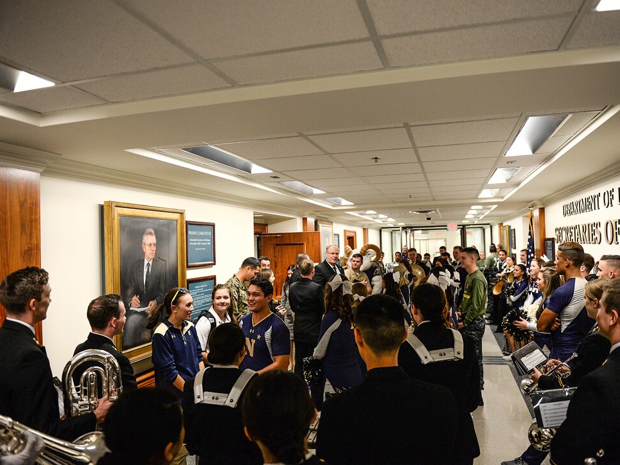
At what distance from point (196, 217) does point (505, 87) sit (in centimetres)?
471

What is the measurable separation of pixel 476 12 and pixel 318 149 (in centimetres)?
235

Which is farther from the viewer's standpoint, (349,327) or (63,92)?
(349,327)

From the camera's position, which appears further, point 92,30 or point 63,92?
point 63,92

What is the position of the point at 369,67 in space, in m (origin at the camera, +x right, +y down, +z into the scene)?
(0.31, -0.86, 2.10)

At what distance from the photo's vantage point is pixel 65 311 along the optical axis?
3782 mm

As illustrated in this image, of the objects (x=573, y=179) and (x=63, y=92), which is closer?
(x=63, y=92)

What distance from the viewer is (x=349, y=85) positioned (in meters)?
2.20

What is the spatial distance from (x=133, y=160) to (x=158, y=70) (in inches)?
76.7

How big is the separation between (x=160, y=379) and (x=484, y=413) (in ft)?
10.3

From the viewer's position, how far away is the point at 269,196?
22.3ft

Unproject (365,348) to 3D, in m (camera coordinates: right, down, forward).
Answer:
(0.20, 0.41, 1.41)

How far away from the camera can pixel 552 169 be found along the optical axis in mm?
4892

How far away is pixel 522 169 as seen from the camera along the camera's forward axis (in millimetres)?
5238

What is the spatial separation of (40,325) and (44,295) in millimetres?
1425

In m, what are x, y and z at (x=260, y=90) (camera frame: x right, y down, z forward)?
(-0.28, -0.82, 2.34)

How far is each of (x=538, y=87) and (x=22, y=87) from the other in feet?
9.31

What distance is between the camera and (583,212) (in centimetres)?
600

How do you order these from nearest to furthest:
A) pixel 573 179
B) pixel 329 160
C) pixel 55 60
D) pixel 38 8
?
1. pixel 38 8
2. pixel 55 60
3. pixel 329 160
4. pixel 573 179

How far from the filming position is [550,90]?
7.35 feet

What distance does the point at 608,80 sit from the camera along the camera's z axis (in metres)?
2.11

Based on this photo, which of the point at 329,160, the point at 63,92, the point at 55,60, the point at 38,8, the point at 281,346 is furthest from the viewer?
the point at 329,160

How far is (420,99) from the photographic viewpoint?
93.8 inches
